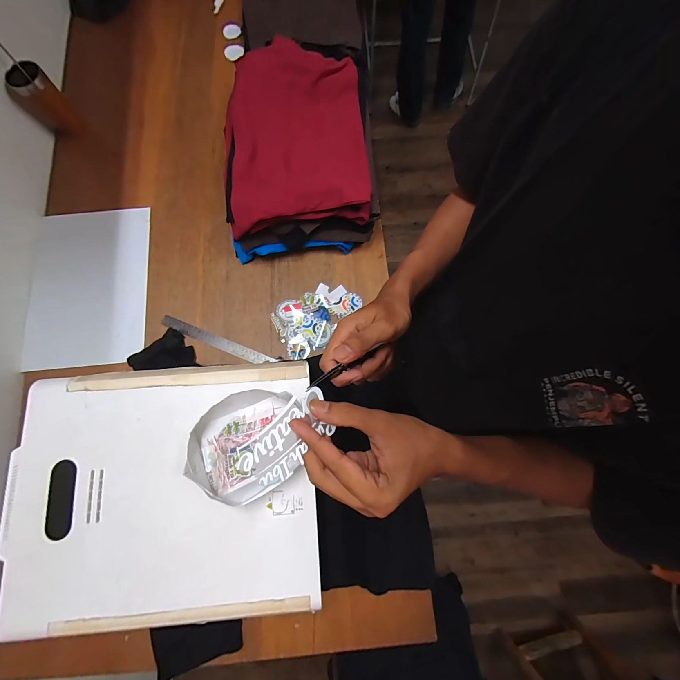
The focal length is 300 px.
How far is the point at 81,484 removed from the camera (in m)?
0.514

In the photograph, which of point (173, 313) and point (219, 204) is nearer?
point (173, 313)

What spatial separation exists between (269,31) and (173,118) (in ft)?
1.893

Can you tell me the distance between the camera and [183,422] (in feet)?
1.771

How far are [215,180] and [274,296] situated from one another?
1.357 ft

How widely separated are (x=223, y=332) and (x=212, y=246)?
0.230m

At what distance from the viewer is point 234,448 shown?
51.4cm

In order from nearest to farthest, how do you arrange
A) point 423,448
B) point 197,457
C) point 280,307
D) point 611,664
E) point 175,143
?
point 423,448, point 197,457, point 280,307, point 175,143, point 611,664

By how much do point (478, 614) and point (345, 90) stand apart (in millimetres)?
1974

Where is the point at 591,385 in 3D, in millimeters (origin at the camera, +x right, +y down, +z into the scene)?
(194, 35, 234)

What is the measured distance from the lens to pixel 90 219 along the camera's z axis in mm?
799

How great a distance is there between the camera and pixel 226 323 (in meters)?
0.747

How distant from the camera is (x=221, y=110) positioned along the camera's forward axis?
92.8 centimetres

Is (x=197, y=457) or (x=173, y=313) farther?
(x=173, y=313)

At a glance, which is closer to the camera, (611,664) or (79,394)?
(79,394)

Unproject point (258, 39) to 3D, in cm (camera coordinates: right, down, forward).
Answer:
(-28.4, -105.1, 106.1)

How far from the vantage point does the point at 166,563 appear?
1.628ft

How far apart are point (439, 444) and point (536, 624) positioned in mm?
1685

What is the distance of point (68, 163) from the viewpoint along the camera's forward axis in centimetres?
83.0

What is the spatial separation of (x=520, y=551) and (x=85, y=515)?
5.302 ft

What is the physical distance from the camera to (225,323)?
0.746 meters

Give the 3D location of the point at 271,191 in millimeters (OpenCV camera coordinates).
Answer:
(-158, -342, 698)

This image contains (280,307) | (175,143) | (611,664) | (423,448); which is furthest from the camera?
(611,664)
